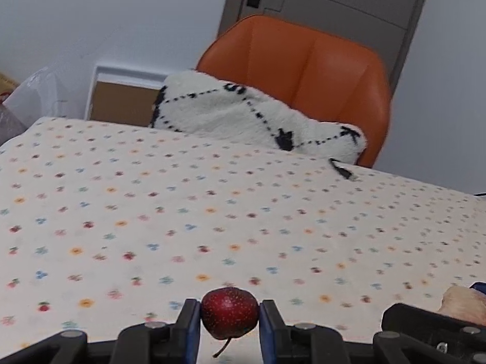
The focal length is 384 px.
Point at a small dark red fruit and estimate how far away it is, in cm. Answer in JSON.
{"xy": [229, 312], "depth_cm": 14.3}
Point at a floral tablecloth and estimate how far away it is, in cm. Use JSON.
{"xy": [143, 225], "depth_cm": 28.6}
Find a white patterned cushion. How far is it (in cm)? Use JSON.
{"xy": [256, 117], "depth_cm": 79.0}
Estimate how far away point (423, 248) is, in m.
0.363
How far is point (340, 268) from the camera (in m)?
0.300
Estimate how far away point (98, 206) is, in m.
0.293
